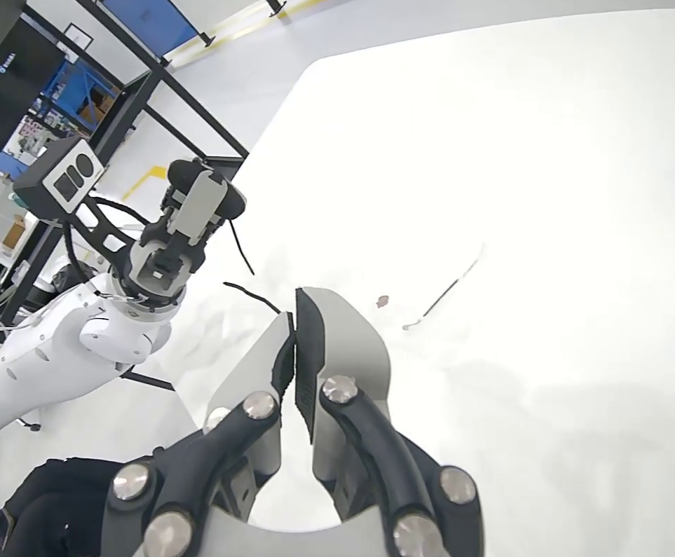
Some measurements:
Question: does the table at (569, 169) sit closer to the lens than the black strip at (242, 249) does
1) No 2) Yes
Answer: 2) Yes

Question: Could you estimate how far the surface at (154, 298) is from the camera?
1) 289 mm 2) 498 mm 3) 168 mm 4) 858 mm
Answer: 1) 289 mm

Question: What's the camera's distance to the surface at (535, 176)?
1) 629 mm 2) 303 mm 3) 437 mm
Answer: 2) 303 mm

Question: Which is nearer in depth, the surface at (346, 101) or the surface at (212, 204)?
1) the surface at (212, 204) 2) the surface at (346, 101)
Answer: 1) the surface at (212, 204)

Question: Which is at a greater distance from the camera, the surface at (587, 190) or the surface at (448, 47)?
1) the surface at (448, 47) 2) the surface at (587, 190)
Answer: 1) the surface at (448, 47)

